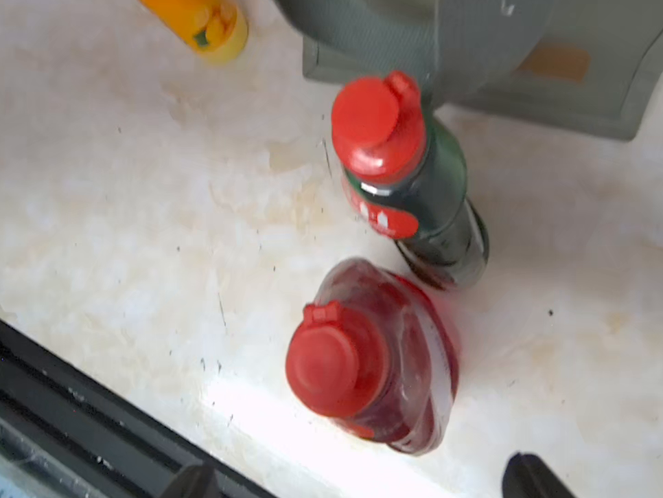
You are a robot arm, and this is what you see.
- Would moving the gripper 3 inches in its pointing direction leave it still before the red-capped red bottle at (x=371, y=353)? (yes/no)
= No
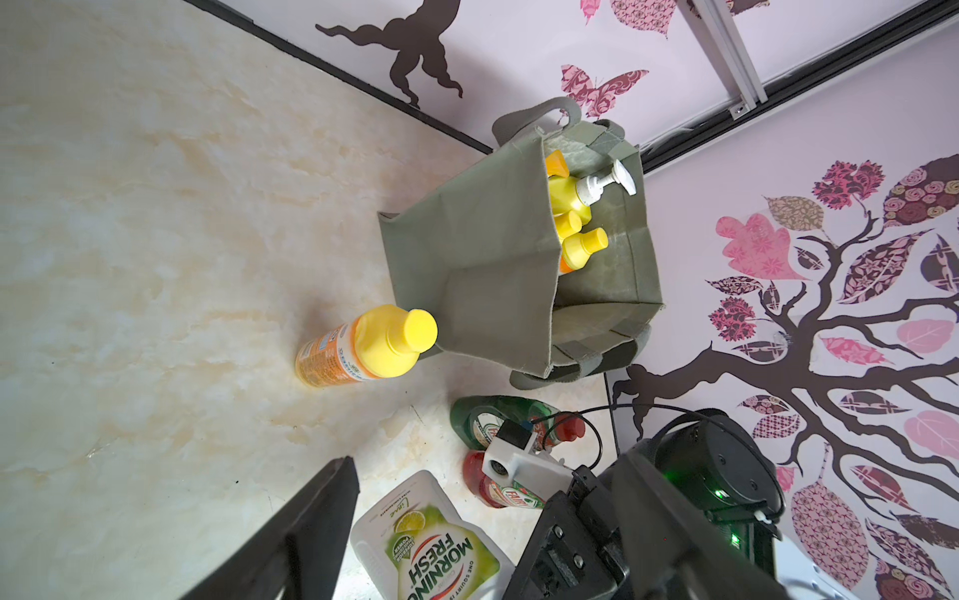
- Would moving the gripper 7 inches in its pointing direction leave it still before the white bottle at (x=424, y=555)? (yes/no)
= No
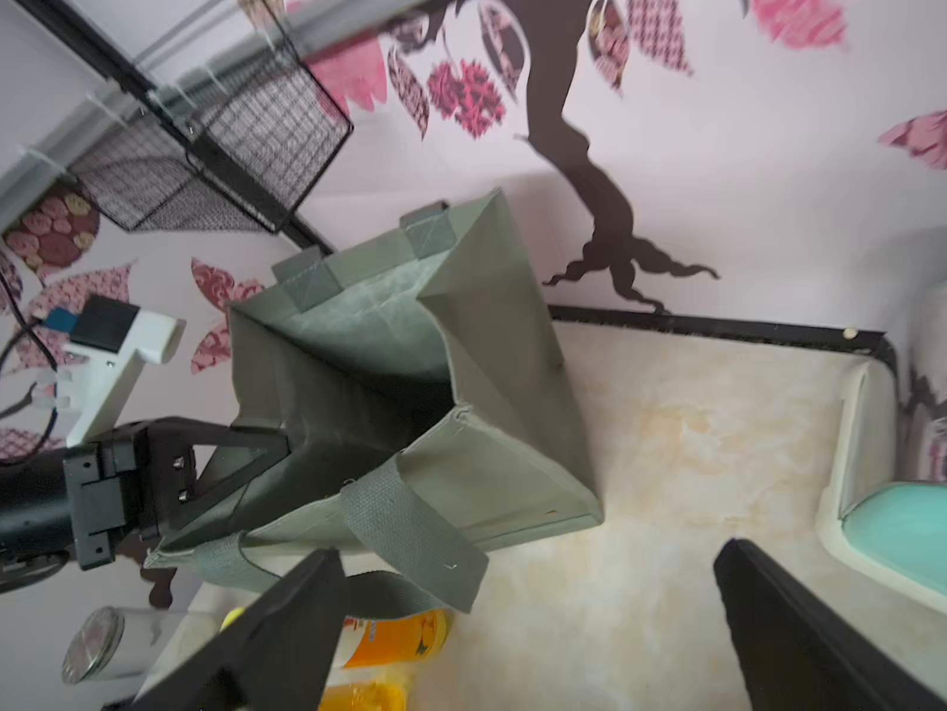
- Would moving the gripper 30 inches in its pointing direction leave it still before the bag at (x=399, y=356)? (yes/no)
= No
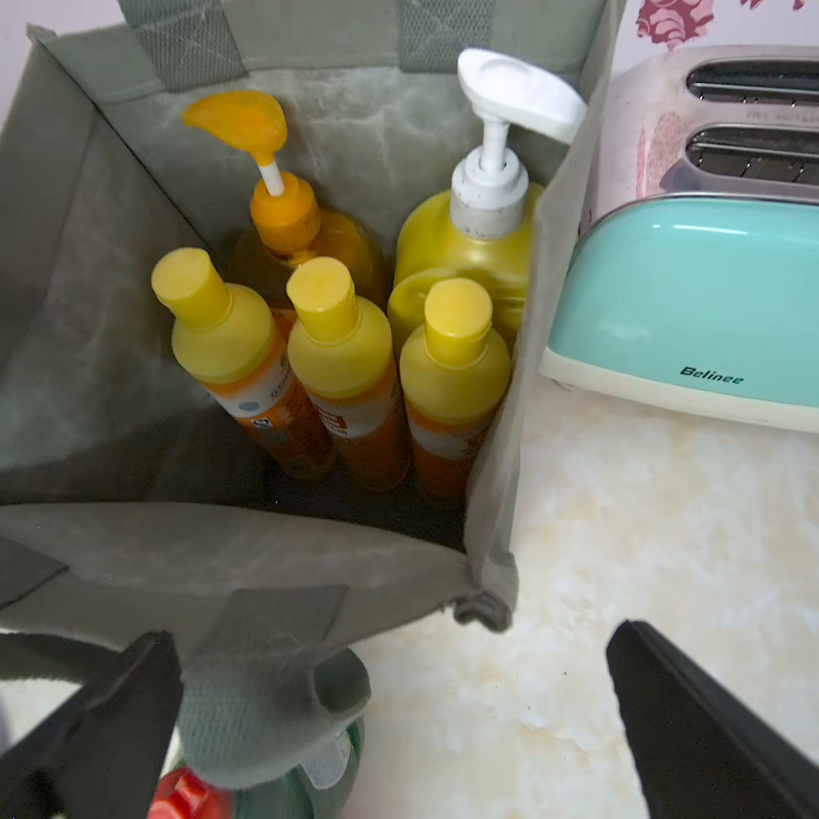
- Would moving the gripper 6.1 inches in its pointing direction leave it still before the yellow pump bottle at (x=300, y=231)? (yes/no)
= Yes
